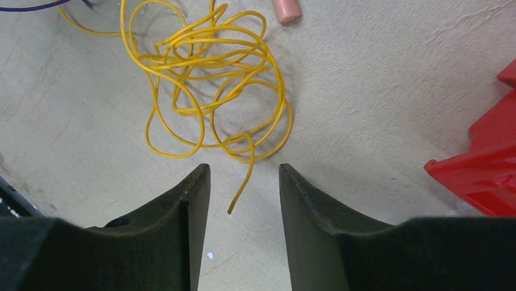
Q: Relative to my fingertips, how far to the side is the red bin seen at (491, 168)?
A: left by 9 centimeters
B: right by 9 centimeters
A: B
